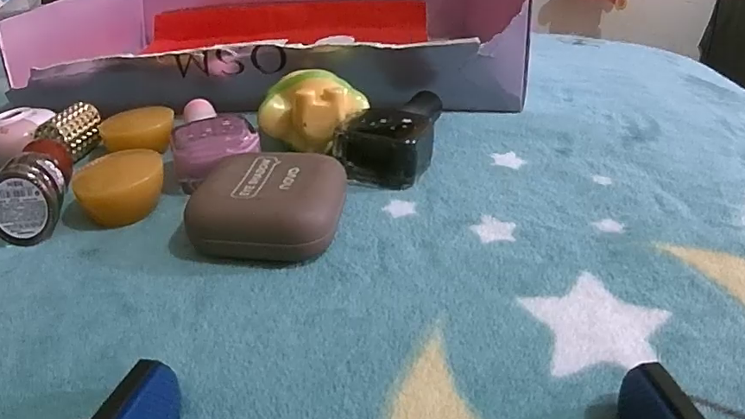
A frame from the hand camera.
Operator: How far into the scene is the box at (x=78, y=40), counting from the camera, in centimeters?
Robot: 33.4cm.
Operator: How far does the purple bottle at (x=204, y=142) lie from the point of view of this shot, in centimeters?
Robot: 19.5cm.
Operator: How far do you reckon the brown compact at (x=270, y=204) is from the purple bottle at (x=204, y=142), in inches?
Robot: 2.4in.
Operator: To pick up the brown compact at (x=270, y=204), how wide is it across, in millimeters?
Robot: 49mm.
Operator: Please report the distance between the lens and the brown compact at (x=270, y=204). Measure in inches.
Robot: 6.1in.
